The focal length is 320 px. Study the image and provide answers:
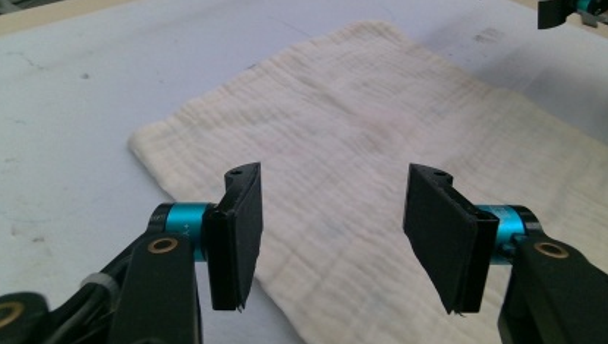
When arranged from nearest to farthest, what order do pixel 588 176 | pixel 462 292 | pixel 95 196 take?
1. pixel 462 292
2. pixel 95 196
3. pixel 588 176

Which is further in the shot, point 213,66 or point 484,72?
point 484,72

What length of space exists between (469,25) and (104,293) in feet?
1.519

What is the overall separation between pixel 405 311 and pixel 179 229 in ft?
0.450

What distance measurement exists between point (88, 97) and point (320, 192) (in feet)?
0.621

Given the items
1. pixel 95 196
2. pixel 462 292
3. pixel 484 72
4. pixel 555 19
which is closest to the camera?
pixel 462 292

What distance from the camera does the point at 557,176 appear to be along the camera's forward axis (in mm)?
246

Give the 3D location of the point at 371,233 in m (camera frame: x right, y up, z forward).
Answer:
(0.041, -0.038, 0.195)

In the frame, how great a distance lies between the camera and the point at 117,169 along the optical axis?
20.2cm

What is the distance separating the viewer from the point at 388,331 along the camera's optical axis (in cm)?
16.0

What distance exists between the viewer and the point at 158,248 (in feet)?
0.222

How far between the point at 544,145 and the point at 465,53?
5.46 inches

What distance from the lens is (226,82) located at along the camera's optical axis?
269 mm

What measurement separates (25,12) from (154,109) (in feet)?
0.633

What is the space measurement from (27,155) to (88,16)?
0.179 m

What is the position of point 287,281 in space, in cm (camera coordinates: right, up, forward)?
(-0.9, -5.9, 17.0)

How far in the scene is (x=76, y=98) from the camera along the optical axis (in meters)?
0.236

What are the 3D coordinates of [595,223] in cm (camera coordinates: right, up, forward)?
(20.5, -3.6, 22.2)

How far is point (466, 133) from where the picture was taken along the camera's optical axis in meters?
0.265

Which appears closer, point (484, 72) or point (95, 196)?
point (95, 196)

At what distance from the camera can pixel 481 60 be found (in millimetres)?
344

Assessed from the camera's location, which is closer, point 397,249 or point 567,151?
point 397,249

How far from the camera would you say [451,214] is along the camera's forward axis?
7.8cm
